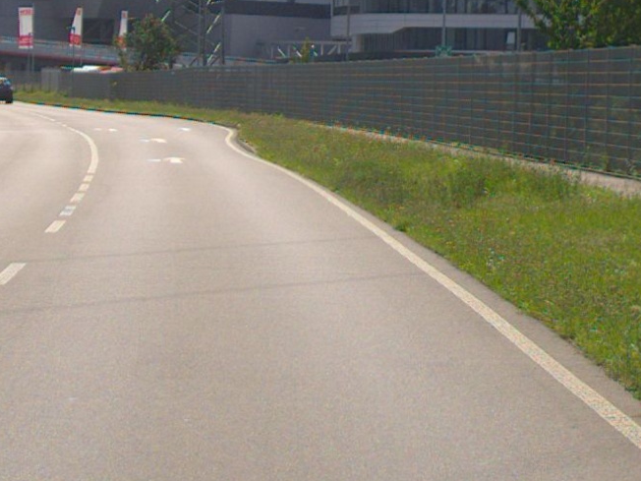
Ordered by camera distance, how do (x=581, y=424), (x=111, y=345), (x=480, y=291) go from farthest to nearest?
(x=480, y=291) → (x=111, y=345) → (x=581, y=424)

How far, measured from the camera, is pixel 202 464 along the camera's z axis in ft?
43.3

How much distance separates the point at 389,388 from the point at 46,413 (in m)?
2.11

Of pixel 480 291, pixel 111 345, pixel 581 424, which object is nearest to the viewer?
pixel 581 424

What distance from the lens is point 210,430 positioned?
14680 mm

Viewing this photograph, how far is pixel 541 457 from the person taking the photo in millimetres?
13735

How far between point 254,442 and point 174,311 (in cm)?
767

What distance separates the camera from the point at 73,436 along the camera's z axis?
46.9ft

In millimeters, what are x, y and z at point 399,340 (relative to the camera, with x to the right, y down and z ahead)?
(460, 582, 19756)

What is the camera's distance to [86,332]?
19844 mm

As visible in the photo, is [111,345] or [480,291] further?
[480,291]

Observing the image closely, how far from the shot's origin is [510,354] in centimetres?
1890

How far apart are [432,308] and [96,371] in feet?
17.5

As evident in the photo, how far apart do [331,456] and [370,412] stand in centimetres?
193

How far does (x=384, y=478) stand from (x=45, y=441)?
188 centimetres

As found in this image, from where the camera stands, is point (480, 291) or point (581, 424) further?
point (480, 291)

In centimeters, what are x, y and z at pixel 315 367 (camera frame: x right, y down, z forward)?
(-3, 66, 1784)

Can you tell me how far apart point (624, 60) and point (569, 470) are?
45.6 metres

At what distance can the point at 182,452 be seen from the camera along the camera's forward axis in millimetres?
13699

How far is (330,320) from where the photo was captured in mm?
20989

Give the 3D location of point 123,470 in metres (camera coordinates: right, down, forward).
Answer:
(-0.76, 0.89, 13.07)

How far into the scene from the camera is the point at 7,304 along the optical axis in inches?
877
